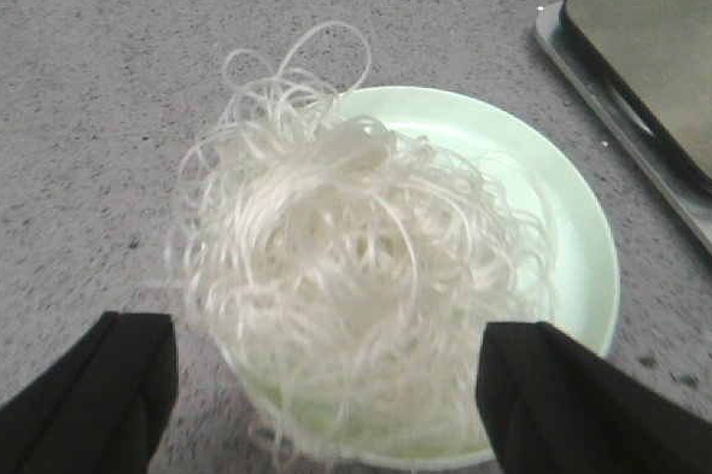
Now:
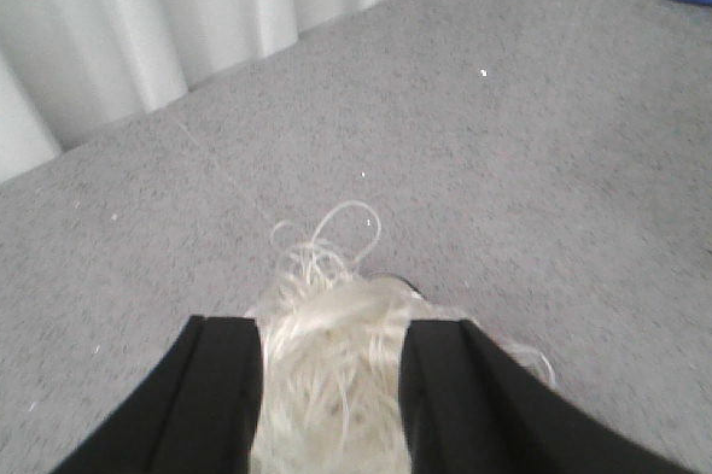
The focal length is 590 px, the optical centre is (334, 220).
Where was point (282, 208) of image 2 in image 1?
out of view
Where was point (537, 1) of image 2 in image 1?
out of view
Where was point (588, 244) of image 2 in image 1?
out of view
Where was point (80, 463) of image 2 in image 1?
on the gripper
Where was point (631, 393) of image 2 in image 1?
out of view
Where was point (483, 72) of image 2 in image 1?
out of view
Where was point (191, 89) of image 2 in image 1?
out of view
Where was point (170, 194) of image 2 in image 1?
out of view
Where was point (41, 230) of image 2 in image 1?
out of view
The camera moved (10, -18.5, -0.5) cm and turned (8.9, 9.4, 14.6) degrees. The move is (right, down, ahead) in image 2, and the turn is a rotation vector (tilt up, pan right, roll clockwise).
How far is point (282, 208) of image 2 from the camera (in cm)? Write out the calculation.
Same point in image 1: out of view, so can't triangulate
Depth ≈ 48.8 cm
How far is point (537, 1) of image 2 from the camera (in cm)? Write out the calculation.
Same point in image 1: out of view, so can't triangulate
Depth ≈ 66.5 cm
